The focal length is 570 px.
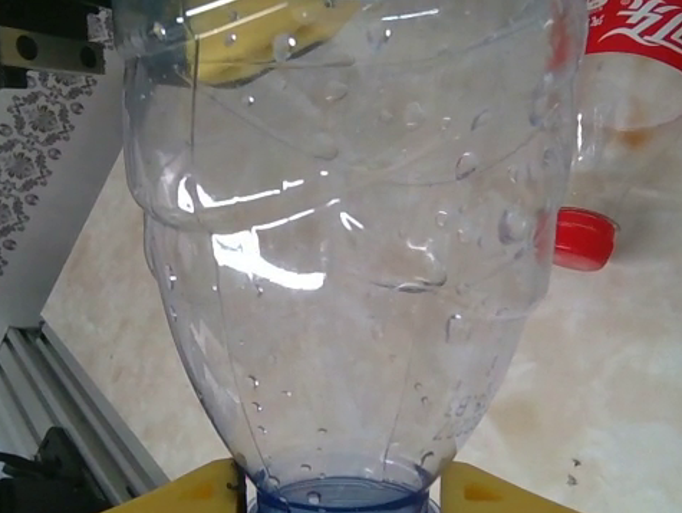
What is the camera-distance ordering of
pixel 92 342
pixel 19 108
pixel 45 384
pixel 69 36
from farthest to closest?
pixel 19 108, pixel 45 384, pixel 92 342, pixel 69 36

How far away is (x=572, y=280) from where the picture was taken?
271mm

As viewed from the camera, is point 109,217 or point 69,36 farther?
point 109,217

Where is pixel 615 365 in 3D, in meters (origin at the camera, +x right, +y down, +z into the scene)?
(0.121, 0.048, 0.246)

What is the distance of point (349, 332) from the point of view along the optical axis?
0.077 metres

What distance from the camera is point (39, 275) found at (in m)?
0.687

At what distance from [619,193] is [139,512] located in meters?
0.263

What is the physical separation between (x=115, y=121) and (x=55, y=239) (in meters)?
0.162

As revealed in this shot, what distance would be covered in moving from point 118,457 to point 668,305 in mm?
421

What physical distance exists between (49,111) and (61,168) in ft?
0.218

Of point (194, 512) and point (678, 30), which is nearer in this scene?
point (194, 512)

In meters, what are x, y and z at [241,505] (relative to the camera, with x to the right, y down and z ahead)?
(-0.014, 0.034, 0.076)

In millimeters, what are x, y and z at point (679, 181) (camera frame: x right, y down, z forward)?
(153, -34, 256)

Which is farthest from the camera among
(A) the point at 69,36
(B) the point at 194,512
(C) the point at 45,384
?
(C) the point at 45,384

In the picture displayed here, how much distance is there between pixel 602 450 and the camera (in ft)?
0.779

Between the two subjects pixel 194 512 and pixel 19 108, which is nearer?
pixel 194 512

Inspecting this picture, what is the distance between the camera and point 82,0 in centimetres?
15.2

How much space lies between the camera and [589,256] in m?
0.233

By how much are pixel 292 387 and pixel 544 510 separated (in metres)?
0.037

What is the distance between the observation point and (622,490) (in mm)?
227

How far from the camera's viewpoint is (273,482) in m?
0.078

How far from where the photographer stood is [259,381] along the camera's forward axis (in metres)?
0.078

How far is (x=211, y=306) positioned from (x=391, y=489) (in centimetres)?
3.6
